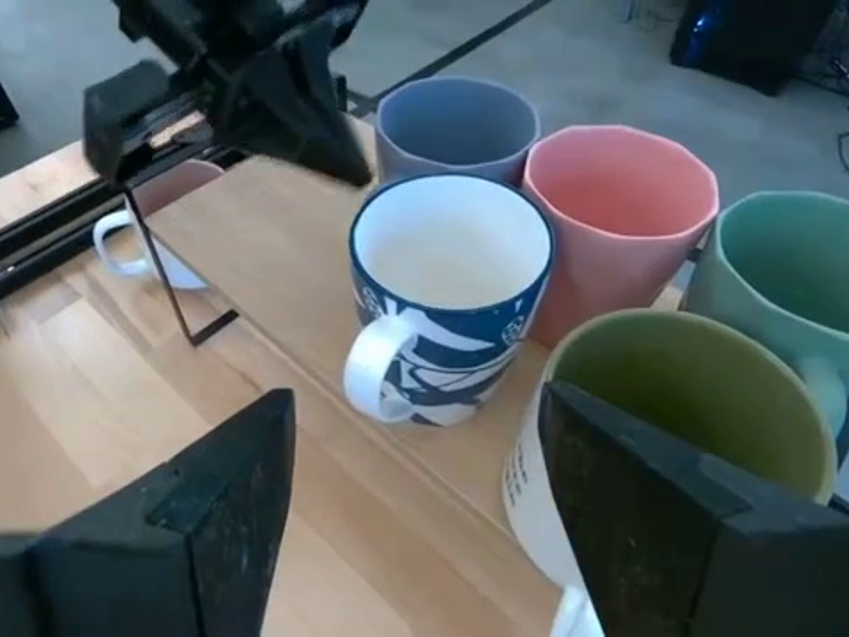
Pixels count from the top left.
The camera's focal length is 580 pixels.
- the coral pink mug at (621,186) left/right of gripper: Right.
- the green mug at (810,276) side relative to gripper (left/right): Right.
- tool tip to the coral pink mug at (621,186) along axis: 20 centimeters.
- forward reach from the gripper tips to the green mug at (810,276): 15 centimeters.
